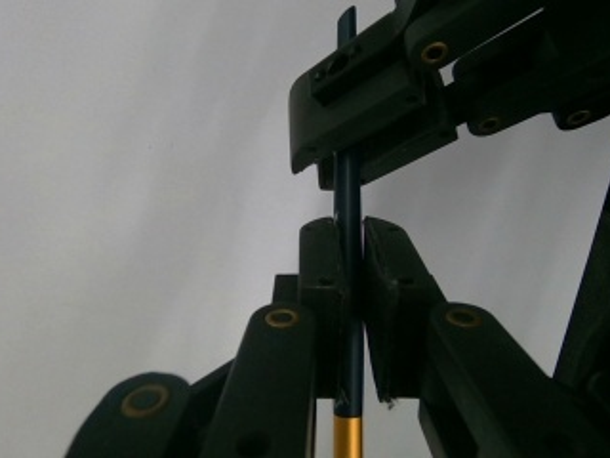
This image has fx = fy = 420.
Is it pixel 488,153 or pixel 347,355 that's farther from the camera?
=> Pixel 488,153 is more distant.
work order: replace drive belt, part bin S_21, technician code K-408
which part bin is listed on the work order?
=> S_21
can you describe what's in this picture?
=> two black robot grippers are around a thin dark stick with a gold section near the bottom, against a plain pale grey background.
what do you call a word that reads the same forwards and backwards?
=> a palindrome
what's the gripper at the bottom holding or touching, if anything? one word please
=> pen
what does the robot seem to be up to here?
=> it looks like it's passing a thin item from one gripper to the other.
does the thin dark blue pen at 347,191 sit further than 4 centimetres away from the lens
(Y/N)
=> Y.
